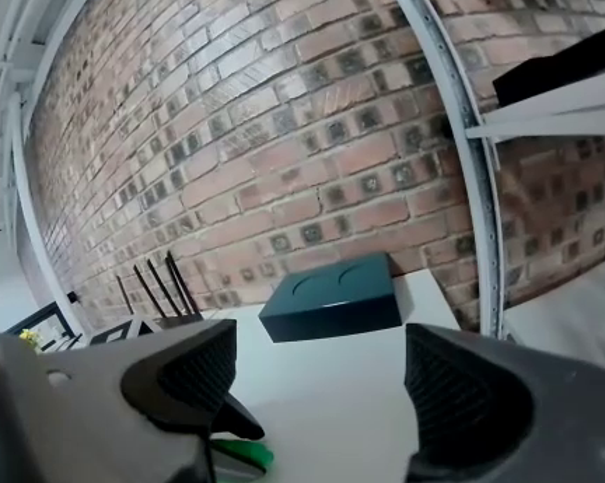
- Which is the more faraway one, the spot at (189, 238) or the spot at (506, 185)?
- The spot at (189, 238)
- If I drew a straight line from the spot at (472, 80) to the spot at (248, 122), how long would it be?
- Approx. 18.1 inches
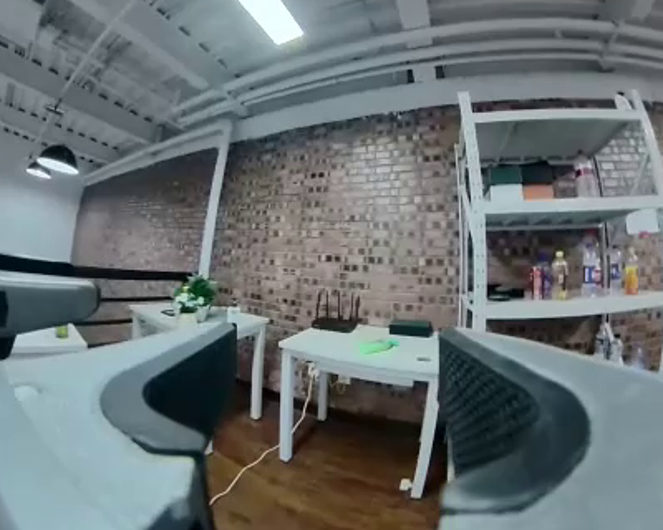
- Which is the more faraway one, the spot at (319, 168) or the spot at (547, 250)?
- The spot at (319, 168)
- If I drew a straight line from the spot at (547, 250) to the spot at (156, 277), how long would it be?
- Approx. 112.7 inches
